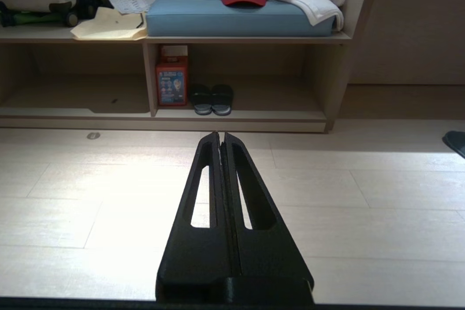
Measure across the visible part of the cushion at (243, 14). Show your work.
Real size ≈ 59.3 cm
Edges: (146, 14), (305, 14)
Size in the image = 305 − 146 = 159 px
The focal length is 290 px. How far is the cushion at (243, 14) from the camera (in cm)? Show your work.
Depth = focal length × real size ÷ size in the image = 290 × 59.3 ÷ 159 = 108.2 cm
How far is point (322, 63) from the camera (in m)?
1.351
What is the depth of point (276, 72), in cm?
166.7
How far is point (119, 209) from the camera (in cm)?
98.6
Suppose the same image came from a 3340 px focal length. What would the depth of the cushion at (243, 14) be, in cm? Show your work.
Depth = focal length × real size ÷ size in the image = 3340 × 59.3 ÷ 159 = 1245.7 cm
